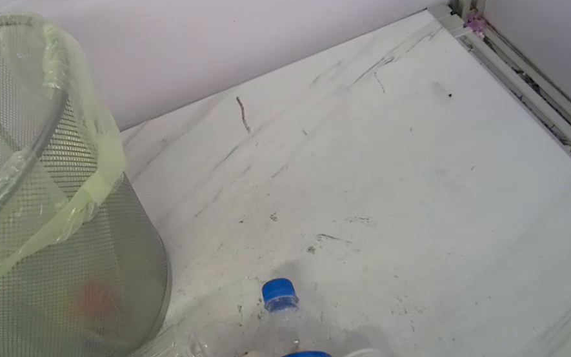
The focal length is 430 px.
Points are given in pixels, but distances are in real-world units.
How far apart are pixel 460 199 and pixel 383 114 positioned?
0.426 ft

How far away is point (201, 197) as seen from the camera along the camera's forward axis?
54.4 centimetres

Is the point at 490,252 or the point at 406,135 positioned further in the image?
the point at 406,135

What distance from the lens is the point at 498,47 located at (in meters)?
0.663

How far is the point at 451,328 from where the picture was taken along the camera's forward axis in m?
0.432

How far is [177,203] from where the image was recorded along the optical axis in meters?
0.545

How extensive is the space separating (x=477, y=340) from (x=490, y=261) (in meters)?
0.072

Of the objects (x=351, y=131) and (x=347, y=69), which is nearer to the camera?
(x=351, y=131)

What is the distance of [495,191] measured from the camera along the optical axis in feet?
1.643

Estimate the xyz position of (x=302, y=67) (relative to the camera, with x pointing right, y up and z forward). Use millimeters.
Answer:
(17, 148, 645)

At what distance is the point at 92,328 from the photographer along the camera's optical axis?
1.181 ft

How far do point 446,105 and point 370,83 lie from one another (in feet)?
0.291

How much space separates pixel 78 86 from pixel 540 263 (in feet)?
1.360

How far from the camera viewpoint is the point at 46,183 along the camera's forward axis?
24.7 centimetres

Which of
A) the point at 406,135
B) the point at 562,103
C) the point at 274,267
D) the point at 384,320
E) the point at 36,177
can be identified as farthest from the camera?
the point at 562,103

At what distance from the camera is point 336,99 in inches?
23.66

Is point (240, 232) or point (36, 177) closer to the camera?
point (36, 177)

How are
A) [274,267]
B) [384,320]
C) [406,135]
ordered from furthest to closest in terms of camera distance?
1. [406,135]
2. [274,267]
3. [384,320]

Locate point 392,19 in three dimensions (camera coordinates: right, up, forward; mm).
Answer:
(141, 214, 686)

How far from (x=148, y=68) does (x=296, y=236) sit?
1.002 ft

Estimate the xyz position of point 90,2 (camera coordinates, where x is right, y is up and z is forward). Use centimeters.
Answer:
(-24.3, 20.9, 49.9)

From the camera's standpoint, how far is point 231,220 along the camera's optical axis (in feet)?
1.707

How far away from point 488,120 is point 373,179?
133mm
